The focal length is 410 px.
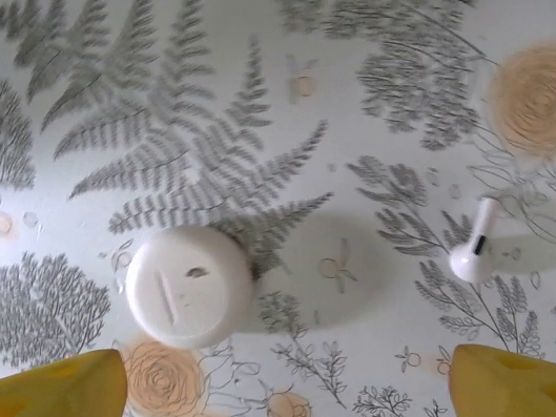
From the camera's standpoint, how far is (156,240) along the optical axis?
0.518 ft

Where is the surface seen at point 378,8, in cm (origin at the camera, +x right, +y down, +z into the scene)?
(3.8, -7.6, 15.5)

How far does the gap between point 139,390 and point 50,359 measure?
43 millimetres

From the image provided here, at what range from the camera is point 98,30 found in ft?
0.547

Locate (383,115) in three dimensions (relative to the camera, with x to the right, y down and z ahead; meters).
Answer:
(0.041, -0.036, 0.159)

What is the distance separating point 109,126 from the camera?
0.171 m

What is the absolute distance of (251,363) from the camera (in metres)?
0.176

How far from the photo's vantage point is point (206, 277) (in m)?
0.152

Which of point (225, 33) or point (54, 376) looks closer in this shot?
point (54, 376)

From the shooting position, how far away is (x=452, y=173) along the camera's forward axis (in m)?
0.159

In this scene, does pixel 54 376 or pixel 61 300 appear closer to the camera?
pixel 54 376

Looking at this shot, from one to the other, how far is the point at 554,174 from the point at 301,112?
0.329 feet

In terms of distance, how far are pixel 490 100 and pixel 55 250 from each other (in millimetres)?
190

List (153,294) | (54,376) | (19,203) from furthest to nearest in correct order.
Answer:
(19,203)
(153,294)
(54,376)

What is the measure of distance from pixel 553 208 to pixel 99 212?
0.604 ft

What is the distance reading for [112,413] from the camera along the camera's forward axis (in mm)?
88

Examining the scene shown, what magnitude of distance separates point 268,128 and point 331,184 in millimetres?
34

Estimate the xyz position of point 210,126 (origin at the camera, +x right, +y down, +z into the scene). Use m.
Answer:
(-0.027, -0.033, 0.166)

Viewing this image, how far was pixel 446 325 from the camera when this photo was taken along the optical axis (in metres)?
0.166

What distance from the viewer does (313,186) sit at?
165 mm

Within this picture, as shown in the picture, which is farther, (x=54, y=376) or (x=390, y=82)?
(x=390, y=82)

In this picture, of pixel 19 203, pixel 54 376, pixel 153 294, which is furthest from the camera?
pixel 19 203

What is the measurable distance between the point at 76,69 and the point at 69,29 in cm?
1.6
